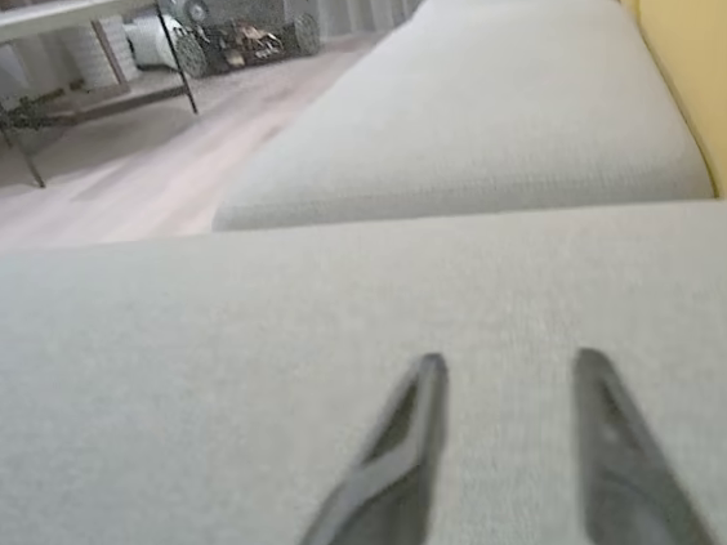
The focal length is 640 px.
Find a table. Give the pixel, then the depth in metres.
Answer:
[23, 19], 2.107 metres

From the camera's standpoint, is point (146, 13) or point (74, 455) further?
point (146, 13)

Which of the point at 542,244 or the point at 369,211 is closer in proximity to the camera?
the point at 542,244

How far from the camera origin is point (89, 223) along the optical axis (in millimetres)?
1829

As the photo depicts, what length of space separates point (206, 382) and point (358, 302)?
9.6 centimetres

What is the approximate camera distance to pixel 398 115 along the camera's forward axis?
31.12 inches

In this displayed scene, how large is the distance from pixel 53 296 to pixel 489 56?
0.723m

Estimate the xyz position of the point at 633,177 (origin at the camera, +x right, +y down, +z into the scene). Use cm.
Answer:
(26.6, -9.7, 60.1)

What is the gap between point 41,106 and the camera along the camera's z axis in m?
3.133

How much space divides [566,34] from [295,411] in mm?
952

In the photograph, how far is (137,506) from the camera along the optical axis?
29.1 centimetres

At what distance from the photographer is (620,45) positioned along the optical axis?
98.0 centimetres

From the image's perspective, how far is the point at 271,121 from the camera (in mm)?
2428

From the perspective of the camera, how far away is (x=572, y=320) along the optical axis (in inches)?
12.64

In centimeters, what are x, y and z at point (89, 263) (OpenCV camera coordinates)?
(-21.5, -0.5, 56.7)

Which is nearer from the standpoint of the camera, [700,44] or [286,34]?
[700,44]

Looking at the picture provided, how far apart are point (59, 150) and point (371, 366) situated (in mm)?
2572

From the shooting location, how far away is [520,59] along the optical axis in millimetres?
928
